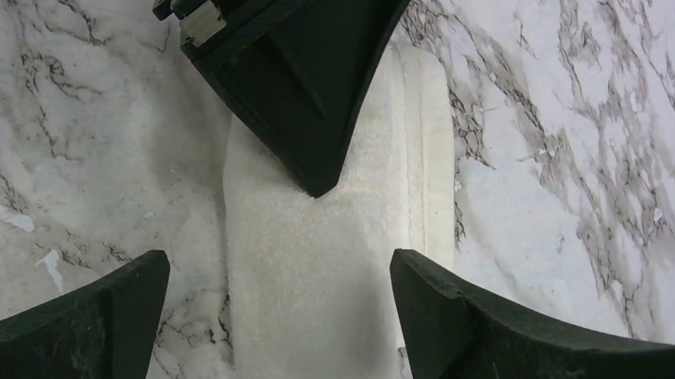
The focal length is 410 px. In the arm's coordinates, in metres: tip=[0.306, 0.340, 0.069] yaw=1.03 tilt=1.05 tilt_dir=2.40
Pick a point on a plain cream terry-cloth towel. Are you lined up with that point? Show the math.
Plain cream terry-cloth towel: pixel (317, 334)
Going straight down, the gripper lands at: (262, 258)
Offset right in the picture ≈ 0.021 m
Offset up in the picture ≈ -0.032 m
Picture right, in the arm's axes = (cos(yaw), sin(yaw)) = (cos(1.03), sin(1.03)) = (0.515, 0.857)
Picture up, in the arm's axes = (-sin(yaw), cos(yaw)) = (-0.857, 0.515)
Move = offset right × picture right + offset up × picture up = 0.021 × (0.515, 0.857) + (-0.032) × (-0.857, 0.515) = (0.038, 0.002) m
Goal = tip + move = (0.306, 0.340) + (0.038, 0.002) = (0.344, 0.342) m
Distance to move = √(0.038² + 0.002²) = 0.038 m
Lined up (within 0.02 m)? 0.038 ≥ 0.02, so no
